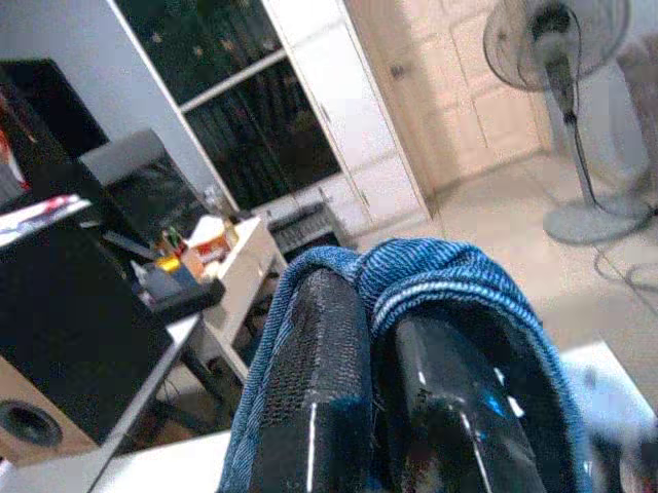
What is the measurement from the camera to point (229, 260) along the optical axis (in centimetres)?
122.6

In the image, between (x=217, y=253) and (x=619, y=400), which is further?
(x=217, y=253)

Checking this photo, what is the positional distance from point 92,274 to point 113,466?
14.28 inches

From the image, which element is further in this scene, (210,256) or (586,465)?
(210,256)

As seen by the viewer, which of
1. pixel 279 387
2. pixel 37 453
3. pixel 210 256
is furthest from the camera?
pixel 210 256

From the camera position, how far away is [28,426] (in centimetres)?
73.7

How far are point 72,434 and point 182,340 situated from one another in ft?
0.884

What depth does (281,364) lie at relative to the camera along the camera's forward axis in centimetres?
6.6

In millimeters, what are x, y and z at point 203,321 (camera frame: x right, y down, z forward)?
(-320, 185, 1022)

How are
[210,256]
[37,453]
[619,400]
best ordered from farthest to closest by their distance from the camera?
[210,256], [37,453], [619,400]

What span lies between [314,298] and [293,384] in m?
0.018

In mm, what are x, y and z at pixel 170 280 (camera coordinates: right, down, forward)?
(-415, 87, 1057)

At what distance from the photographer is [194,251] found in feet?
4.257

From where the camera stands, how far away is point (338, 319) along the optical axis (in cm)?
6.7

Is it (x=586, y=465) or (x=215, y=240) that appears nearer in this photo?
(x=586, y=465)

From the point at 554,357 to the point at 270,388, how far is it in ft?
0.157

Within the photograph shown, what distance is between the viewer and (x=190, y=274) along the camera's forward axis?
1096mm

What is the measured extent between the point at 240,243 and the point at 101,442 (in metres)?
0.697

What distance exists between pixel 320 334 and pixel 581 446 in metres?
0.049

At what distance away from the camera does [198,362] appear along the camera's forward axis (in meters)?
1.030

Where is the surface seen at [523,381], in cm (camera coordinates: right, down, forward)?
(3.4, 2.4, 7.5)

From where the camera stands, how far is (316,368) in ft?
0.190

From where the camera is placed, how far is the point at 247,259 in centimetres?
129.0
